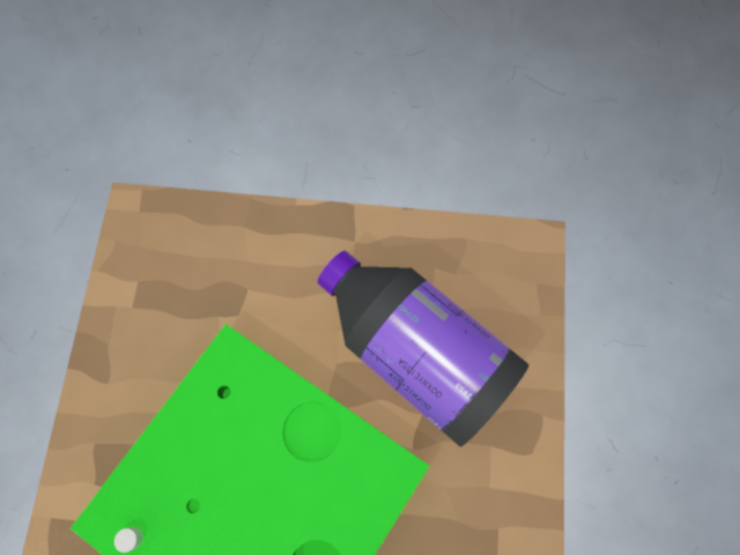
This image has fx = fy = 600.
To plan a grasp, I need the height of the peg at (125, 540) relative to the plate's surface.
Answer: 1.1 cm
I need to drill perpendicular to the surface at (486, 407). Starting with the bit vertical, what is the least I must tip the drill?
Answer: 18°
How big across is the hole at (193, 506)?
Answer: 0.9 cm
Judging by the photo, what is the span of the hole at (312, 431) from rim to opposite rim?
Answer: 3.8 cm
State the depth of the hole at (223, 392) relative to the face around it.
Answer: 1.6 cm
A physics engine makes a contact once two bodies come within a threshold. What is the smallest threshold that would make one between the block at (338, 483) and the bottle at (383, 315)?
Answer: 2.1 cm
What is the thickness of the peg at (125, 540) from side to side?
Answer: 1.3 cm
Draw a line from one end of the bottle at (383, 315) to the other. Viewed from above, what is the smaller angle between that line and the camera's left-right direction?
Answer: 41°
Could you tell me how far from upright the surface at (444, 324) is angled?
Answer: 69°
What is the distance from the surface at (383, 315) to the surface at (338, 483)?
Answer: 11.1 cm
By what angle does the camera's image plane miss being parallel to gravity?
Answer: 73°
